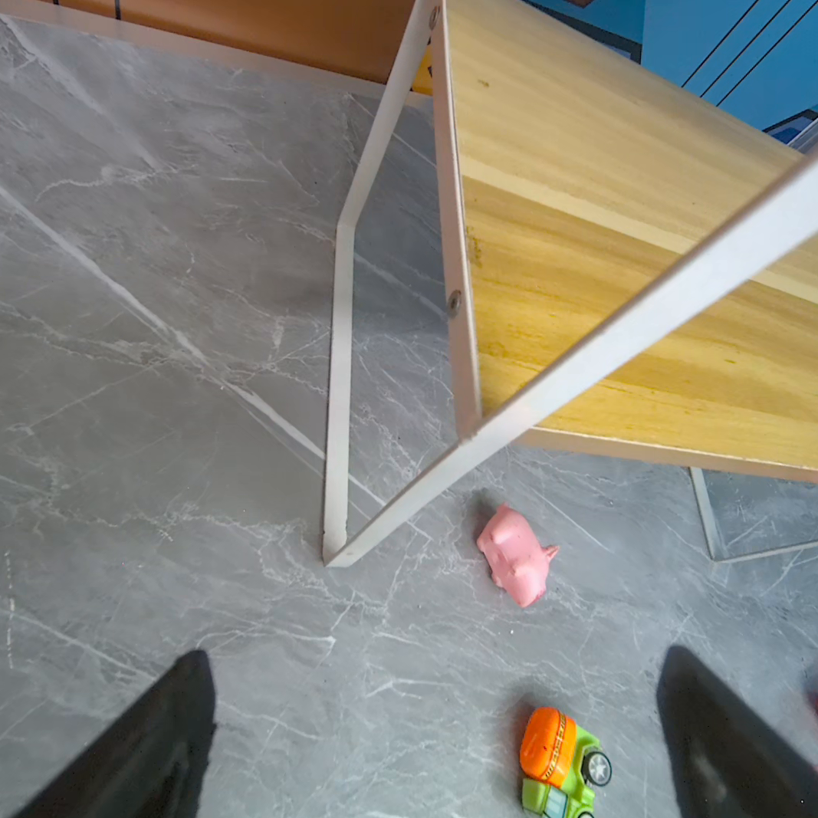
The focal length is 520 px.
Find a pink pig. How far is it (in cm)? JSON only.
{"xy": [516, 556], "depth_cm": 27.1}
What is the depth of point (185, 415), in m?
0.254
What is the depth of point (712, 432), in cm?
16.4
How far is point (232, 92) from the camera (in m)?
0.350
